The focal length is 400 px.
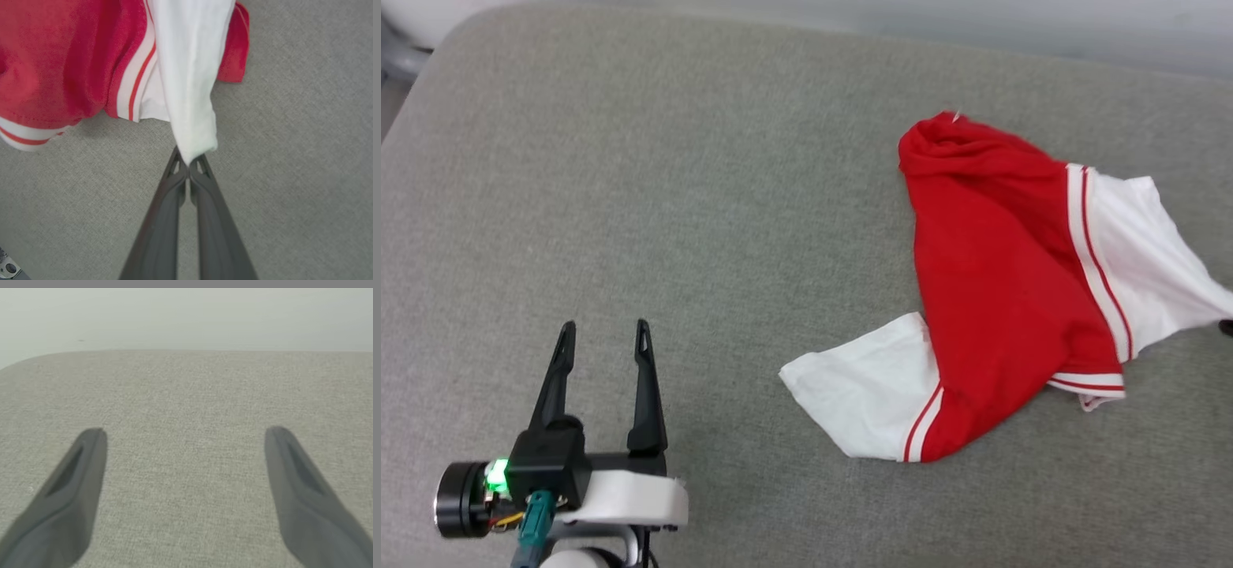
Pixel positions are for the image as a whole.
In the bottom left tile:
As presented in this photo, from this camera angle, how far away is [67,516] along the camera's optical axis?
0.079 m

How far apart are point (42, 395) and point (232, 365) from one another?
0.196 m

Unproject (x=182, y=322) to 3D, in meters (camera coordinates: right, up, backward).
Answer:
(-0.008, 0.175, -0.650)

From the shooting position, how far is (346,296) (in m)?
0.562

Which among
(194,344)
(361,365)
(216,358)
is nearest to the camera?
(361,365)

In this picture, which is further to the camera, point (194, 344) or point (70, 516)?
point (194, 344)

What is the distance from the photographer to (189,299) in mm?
625

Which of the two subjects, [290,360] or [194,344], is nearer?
[290,360]

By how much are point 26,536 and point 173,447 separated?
228 millimetres

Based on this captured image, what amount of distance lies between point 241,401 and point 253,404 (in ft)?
0.039

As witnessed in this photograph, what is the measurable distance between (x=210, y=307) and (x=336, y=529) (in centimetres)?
59.1

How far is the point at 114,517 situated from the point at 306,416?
165 millimetres

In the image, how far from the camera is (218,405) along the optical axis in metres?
0.342

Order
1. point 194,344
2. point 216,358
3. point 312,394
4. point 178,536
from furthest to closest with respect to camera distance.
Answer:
point 194,344 > point 216,358 > point 312,394 > point 178,536

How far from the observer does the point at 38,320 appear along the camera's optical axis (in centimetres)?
71.9

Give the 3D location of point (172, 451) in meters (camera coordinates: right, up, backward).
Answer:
(-0.011, -0.017, -0.295)

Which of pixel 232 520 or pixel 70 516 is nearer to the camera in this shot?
pixel 70 516

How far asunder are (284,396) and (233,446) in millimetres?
82

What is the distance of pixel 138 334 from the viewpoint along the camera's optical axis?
68.5cm

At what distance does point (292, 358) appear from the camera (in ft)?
1.381

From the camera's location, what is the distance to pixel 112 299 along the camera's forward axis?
65.8cm

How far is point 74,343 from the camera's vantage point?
0.727m

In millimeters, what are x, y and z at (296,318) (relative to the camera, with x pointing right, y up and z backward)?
(168, 168, -599)
